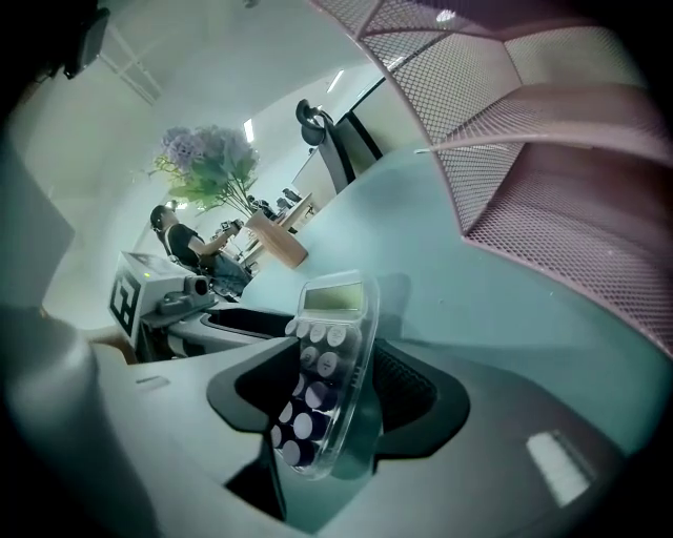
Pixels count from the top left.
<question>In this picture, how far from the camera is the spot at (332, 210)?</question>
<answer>It's about 44.9cm away.</answer>
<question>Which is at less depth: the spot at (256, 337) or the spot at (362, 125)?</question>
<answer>Looks like the spot at (256, 337).</answer>
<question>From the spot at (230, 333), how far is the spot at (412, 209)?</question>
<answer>approx 24.3cm</answer>
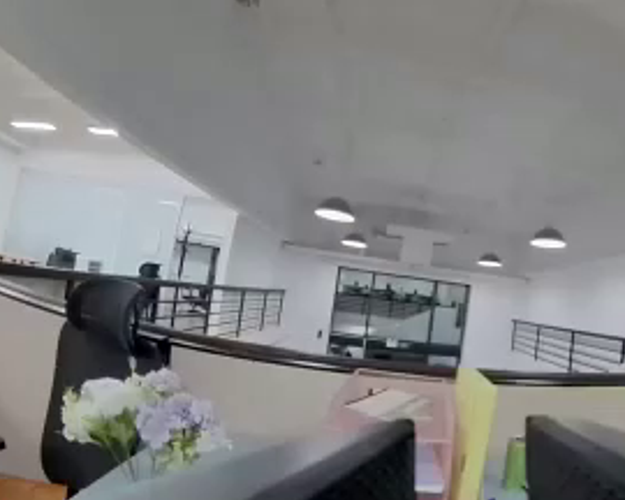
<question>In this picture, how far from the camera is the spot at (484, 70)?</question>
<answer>It's about 280.6cm away.</answer>
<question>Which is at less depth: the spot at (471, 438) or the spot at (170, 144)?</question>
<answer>Looks like the spot at (471, 438).</answer>
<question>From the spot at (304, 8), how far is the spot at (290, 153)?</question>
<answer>approx 269.3cm</answer>
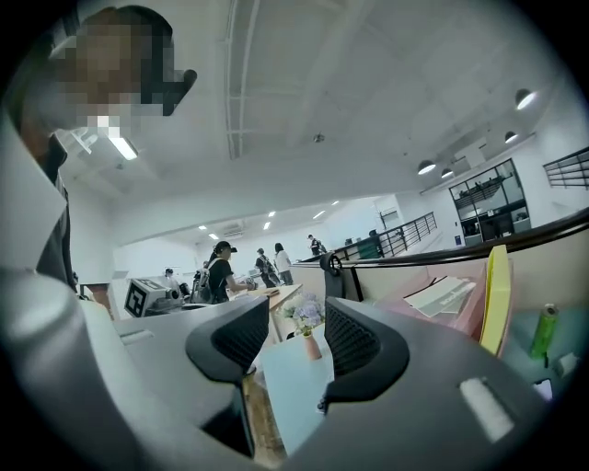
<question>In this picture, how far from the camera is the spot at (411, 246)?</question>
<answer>It's about 417.0cm away.</answer>
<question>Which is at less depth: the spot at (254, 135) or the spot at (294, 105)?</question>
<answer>Looks like the spot at (294, 105).</answer>
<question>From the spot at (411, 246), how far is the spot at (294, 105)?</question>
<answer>approx 551.1cm</answer>
